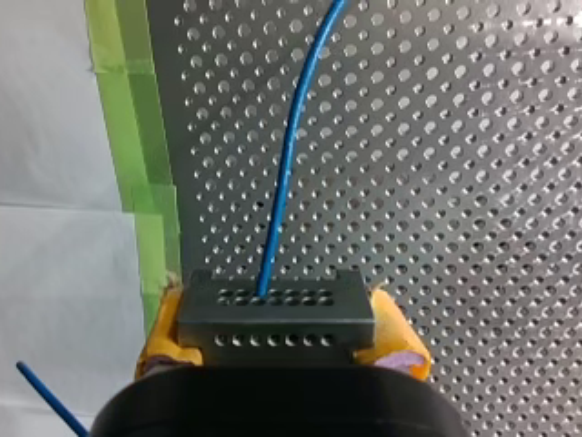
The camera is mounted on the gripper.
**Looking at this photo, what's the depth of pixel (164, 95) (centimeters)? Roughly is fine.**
44 centimeters

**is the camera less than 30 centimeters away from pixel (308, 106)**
no

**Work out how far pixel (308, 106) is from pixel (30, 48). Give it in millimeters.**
232 millimeters

